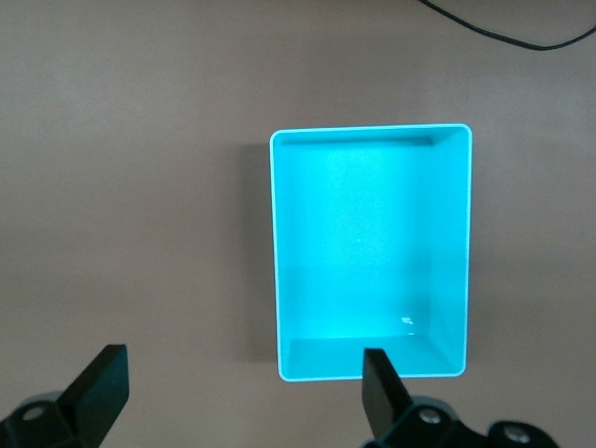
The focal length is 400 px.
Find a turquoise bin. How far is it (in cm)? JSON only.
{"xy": [371, 201], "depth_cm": 58.3}
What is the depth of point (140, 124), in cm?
57.0
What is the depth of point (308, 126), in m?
0.569
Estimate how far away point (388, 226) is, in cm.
58.7
